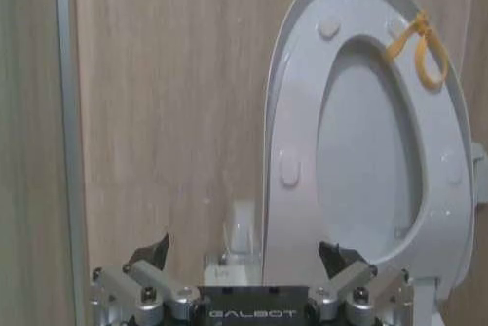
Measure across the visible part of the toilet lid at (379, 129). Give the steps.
Physical span ~ 37.1 cm
Opposite edges: (265, 127), (468, 131)
Span in the image = sqrt((468 - 265)**2 + (131 - 127)**2) = 203 px
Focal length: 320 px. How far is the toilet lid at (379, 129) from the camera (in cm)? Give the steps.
Distance from the camera = focal length * physical span / span in the image = 320 * 37.1 / 203 = 58.5 cm
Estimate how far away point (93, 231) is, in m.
0.771
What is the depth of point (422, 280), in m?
0.542
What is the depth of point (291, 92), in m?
0.546
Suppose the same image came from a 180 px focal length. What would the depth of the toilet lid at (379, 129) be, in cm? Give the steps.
Distance from the camera = focal length * physical span / span in the image = 180 * 37.1 / 203 = 32.9 cm
